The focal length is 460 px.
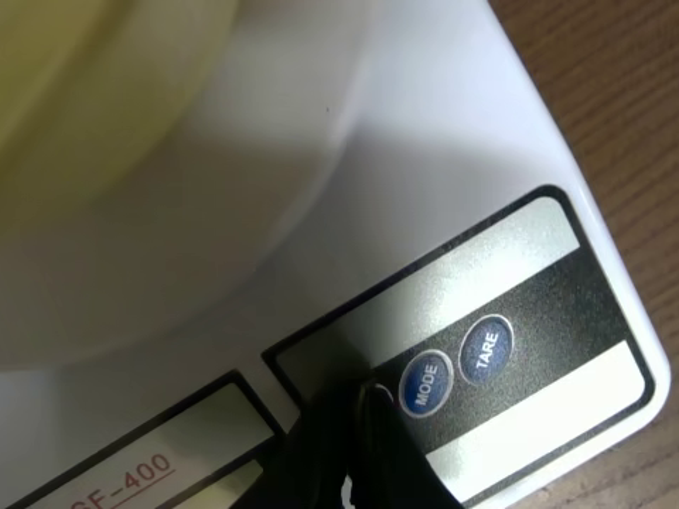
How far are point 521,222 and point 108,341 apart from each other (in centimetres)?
8.0

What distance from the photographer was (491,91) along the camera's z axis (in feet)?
0.282

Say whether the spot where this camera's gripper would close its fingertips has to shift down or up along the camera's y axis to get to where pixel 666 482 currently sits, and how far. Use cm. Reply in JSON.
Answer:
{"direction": "down", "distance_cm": 2.6}

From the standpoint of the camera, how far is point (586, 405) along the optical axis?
98mm

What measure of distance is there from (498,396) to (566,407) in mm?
16

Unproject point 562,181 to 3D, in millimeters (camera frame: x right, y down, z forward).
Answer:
(44, -14, 88)

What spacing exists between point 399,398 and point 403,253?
1.20 inches

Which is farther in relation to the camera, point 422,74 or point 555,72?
point 555,72

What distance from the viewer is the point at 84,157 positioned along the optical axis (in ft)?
0.231

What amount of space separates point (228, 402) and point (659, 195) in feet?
0.365

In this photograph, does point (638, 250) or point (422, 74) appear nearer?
point (422, 74)

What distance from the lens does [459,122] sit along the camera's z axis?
0.086 meters

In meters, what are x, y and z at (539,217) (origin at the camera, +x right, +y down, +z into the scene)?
(0.039, -0.007, 0.089)

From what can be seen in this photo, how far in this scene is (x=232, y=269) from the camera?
0.083m

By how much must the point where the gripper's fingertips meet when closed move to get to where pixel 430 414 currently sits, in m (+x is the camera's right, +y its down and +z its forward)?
(0.018, 0.000, 0.001)

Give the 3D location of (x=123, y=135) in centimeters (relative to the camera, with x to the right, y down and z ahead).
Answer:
(-3.3, -1.8, 7.0)

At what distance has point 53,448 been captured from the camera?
0.093 meters

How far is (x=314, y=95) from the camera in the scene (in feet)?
0.253

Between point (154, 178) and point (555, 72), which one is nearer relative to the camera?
point (154, 178)

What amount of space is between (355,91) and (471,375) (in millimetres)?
61

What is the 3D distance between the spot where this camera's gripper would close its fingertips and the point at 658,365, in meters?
0.069

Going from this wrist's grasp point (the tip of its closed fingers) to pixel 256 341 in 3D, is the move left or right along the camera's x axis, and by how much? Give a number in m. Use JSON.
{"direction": "left", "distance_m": 0.018}

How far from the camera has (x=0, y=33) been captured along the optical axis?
0.227ft

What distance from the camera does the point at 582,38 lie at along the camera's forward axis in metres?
0.107

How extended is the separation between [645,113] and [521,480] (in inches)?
3.58
